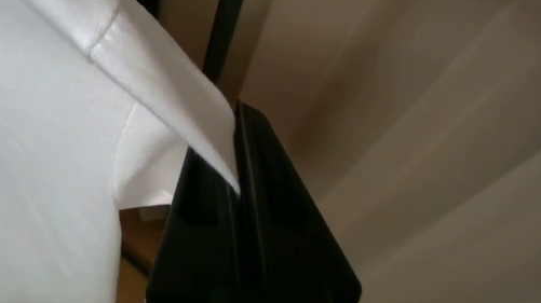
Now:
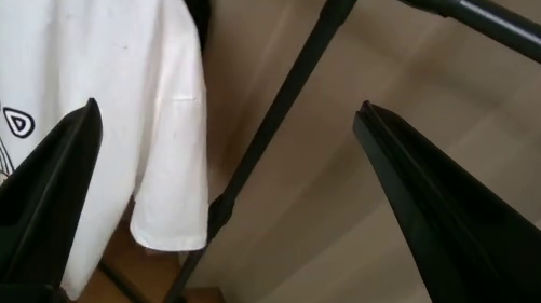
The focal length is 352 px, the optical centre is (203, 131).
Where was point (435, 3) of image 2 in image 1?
out of view
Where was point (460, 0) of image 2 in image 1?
out of view
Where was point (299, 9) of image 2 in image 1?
out of view
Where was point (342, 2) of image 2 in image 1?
out of view
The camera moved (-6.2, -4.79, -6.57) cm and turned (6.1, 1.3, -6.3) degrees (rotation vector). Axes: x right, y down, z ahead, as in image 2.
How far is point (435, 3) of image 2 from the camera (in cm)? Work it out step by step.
Same point in image 1: out of view, so can't triangulate
Depth ≈ 23.6 cm
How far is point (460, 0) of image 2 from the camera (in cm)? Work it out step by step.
Same point in image 1: out of view, so can't triangulate
Depth ≈ 22.8 cm
